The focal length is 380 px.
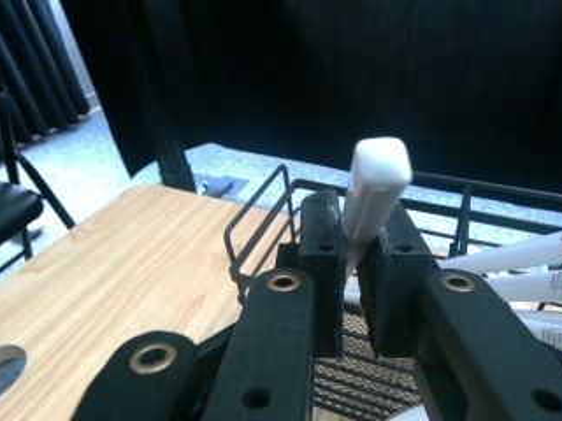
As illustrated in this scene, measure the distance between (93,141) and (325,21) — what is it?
1.48 m

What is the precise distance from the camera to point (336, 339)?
0.08 m

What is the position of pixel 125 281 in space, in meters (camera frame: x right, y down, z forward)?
(-0.142, 0.066, 0.363)

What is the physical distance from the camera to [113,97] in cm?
123.2

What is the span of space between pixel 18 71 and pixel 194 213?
1962mm

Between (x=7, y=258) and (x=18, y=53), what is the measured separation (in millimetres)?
1093

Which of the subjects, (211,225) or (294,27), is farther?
(294,27)

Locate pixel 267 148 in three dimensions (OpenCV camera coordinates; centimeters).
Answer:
(-4.5, -23.0, 142.5)

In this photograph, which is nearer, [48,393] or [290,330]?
[290,330]

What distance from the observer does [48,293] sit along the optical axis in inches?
14.15

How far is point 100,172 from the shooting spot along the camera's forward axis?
1.79 m

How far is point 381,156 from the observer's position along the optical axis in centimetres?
6.8

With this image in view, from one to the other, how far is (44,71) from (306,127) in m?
1.52

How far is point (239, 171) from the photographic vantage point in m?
1.59

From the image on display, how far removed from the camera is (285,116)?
4.281 feet

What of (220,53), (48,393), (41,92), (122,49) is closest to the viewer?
(48,393)

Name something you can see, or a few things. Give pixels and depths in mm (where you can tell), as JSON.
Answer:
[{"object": "black wire basket", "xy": [504, 195]}, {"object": "white spoon handle", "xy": [374, 186], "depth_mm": 69}]

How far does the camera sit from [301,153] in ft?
4.45
